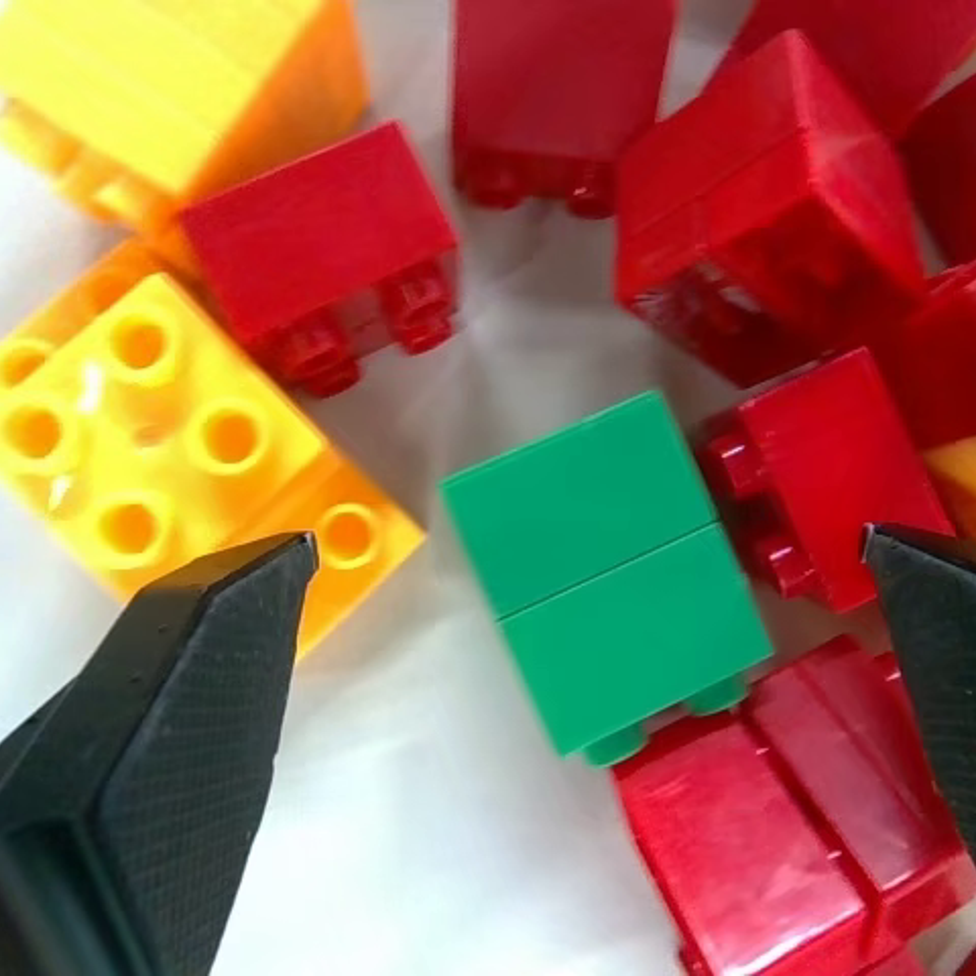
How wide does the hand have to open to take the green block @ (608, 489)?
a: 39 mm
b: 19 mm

b

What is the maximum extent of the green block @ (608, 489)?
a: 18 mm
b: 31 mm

b

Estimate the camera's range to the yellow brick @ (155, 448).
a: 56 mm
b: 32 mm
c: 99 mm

c

